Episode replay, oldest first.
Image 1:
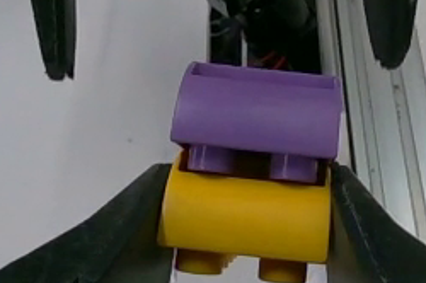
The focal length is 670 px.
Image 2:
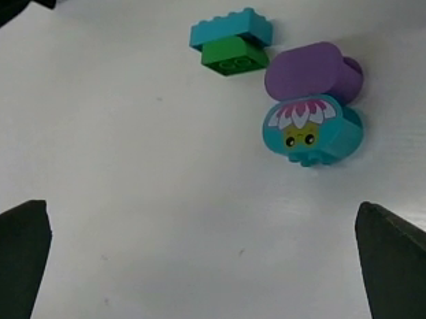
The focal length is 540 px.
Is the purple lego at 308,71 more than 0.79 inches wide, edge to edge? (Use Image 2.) Yep.
